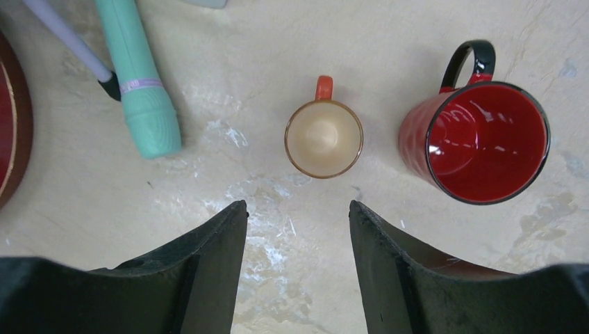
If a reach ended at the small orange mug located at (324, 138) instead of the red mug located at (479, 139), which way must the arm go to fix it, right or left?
right
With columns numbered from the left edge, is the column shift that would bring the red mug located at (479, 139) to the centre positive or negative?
negative
